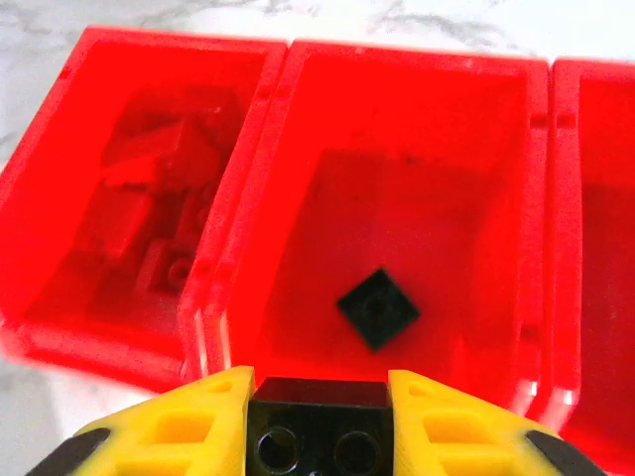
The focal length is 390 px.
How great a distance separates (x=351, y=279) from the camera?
0.224 metres

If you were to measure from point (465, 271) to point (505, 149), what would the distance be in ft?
0.222

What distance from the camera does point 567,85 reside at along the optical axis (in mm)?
162

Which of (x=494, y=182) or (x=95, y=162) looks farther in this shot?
(x=95, y=162)

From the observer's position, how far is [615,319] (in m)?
0.198

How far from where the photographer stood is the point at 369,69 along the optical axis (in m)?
0.189

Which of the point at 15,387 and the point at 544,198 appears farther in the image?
the point at 15,387

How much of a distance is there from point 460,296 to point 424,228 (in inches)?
1.73

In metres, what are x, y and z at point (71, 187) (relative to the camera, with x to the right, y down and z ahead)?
(-0.133, -0.029, 0.209)

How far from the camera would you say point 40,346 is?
7.62 inches

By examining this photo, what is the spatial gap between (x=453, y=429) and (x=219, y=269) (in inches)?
4.13

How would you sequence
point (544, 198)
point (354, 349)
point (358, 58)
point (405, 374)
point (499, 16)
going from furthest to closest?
point (499, 16), point (354, 349), point (358, 58), point (544, 198), point (405, 374)

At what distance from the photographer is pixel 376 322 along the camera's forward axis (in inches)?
7.54

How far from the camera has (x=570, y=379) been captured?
12.3cm

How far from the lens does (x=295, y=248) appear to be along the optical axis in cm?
22.8

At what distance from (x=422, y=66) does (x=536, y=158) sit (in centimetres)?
6.7

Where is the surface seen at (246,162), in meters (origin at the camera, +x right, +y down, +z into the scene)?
(-0.031, -0.034, 0.169)

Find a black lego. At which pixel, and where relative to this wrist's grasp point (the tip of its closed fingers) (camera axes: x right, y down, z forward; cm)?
(317, 440), offset (0.0, 0.3, -1.7)
